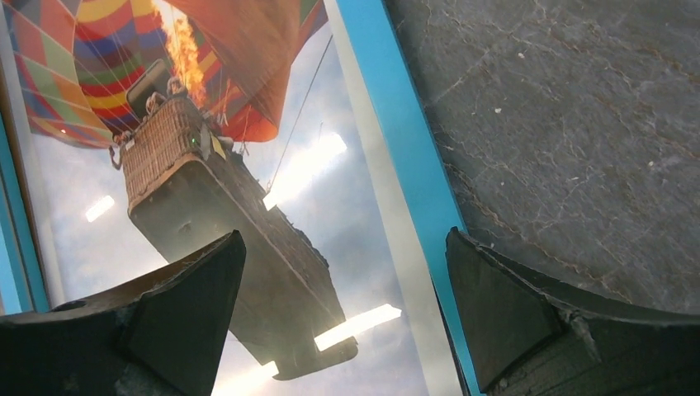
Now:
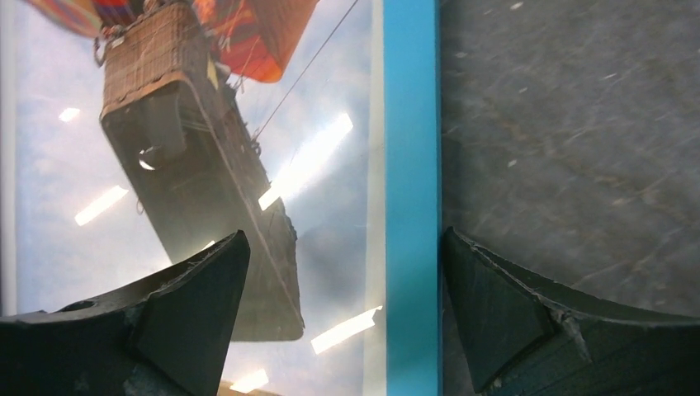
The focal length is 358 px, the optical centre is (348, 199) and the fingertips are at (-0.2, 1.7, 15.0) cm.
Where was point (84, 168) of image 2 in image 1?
[123, 262]
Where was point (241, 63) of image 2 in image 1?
[240, 131]
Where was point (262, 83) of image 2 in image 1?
[263, 142]
